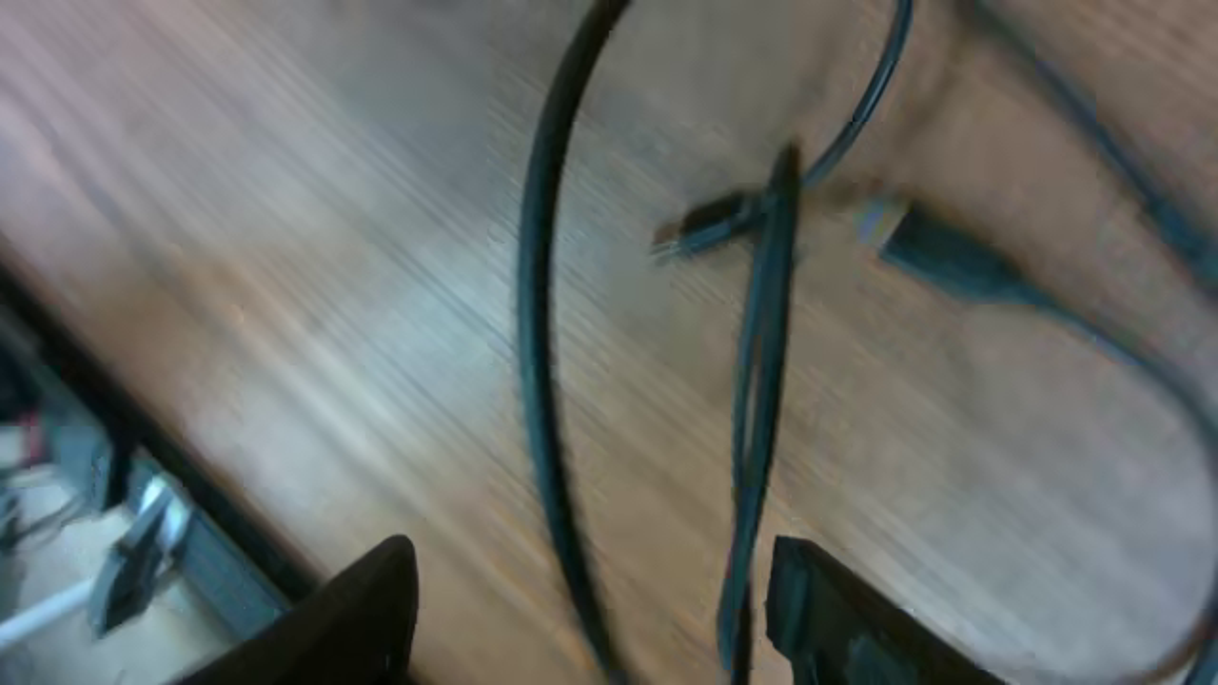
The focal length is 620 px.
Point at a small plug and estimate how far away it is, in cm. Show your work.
Pixel: (720, 219)
Edges: (653, 247), (759, 206)
Span in the image = sqrt((759 - 653)**2 + (247 - 206)**2) = 114 px
True span ~ 3.3 cm
Depth = focal length * true span / span in the image = 620 * 3.3 / 114 = 17.9 cm
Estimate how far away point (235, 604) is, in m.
0.322
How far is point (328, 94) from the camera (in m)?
0.224
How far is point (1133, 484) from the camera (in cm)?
14.8
